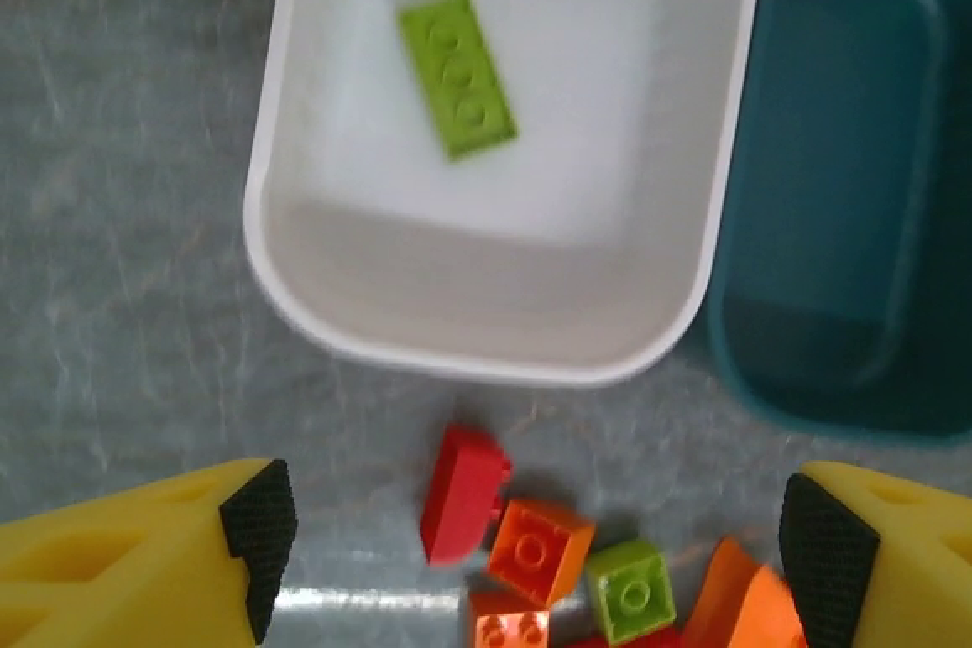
If you crop this photo from the top edge downward, is the red lego at column 472, row 470 the last of the two to be cut away, compared with the lime green lego at column 442, row 31?

yes

Scanning this photo from top to bottom, which of the red lego at column 472, row 470 or the lime green lego at column 442, row 31 do you reach last?

the red lego

